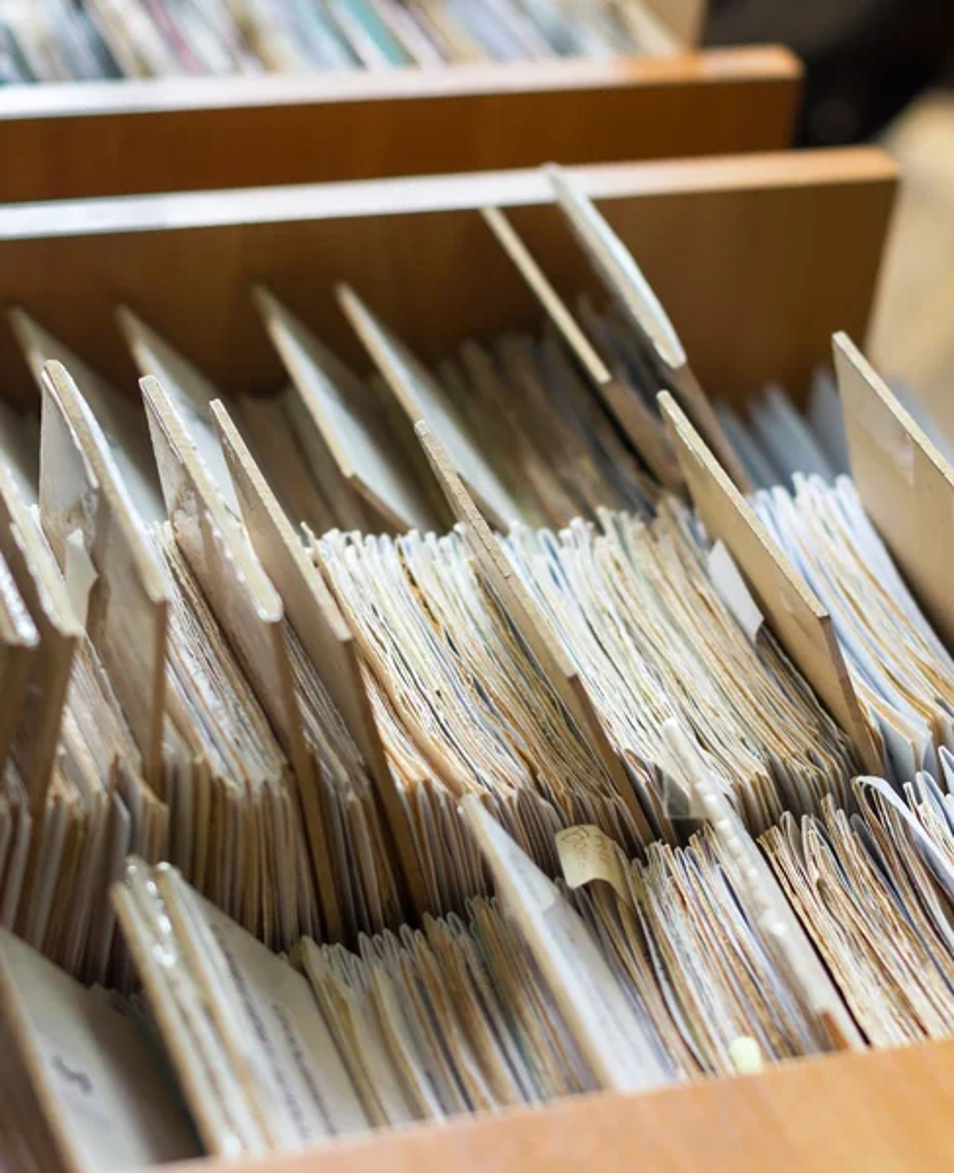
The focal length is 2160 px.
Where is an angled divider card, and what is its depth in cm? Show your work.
Position in the image: (235, 601)
Edge pixels: (149, 378), (337, 921)
Size in the image = √((337 − 149)² + (921 − 378)²) = 575 px
True size ≈ 20.0 cm
Depth = focal length × true size ÷ size in the image = 2160 × 20.0 ÷ 575 = 75.1 cm
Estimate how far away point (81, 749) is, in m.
0.748
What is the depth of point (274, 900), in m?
0.777
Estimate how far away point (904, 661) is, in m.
0.843
